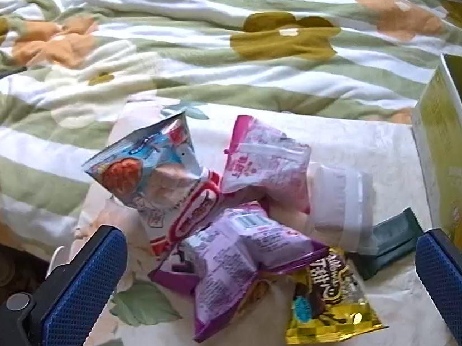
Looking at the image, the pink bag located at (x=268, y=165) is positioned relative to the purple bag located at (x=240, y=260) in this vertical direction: up.
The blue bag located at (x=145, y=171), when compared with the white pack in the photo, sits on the left.
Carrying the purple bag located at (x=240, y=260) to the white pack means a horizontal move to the right in the frame.
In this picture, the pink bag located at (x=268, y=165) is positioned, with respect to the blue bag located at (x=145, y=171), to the right.
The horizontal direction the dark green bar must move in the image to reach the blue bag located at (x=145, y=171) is left.
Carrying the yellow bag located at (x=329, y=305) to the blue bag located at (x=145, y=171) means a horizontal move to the left in the frame.
